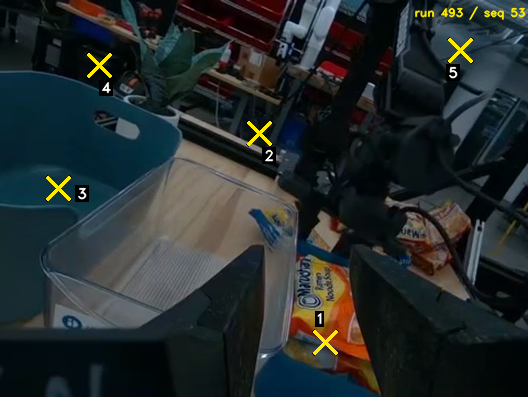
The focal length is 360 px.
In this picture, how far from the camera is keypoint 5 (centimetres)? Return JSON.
{"estimate_cm": 430}
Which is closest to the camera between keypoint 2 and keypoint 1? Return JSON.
{"estimate": "keypoint 1"}
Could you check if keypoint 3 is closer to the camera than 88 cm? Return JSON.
{"estimate": true}
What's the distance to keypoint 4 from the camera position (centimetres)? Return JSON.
{"estimate_cm": 286}
